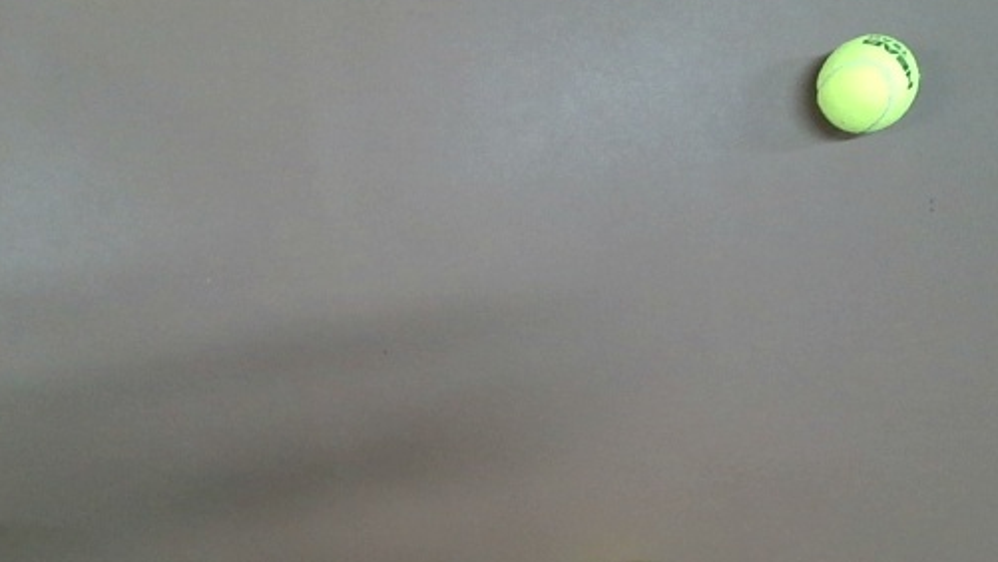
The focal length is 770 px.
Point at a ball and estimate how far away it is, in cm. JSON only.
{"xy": [865, 84], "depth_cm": 52.5}
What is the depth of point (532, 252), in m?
0.61
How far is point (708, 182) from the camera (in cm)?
59.4
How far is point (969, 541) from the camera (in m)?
0.65
